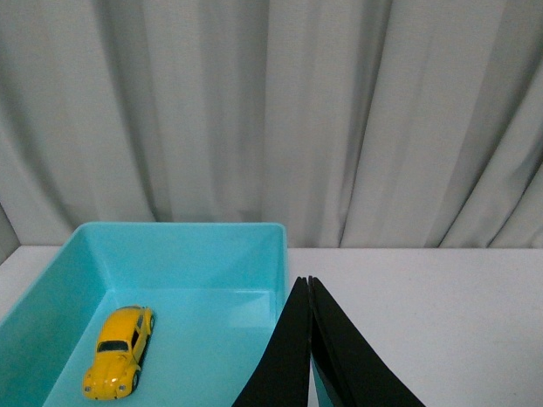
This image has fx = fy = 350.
**Question:** From where this photo was taken, how far away is the surface at (103,386)? [centimeters]
**Answer:** About 31.7 cm.

**Question:** From where this photo was taken, how far away is the surface at (10,356)? [centimeters]
**Answer:** Roughly 28.7 cm from the viewpoint.

**Question:** Check if the surface at (30,163) is closer to camera than the yellow toy car at (120,352). True or false?
**Answer:** False.

**Question:** From this vantage point, how far off is the surface at (202,70)? [centimeters]
**Answer:** Roughly 37.6 cm from the viewpoint.

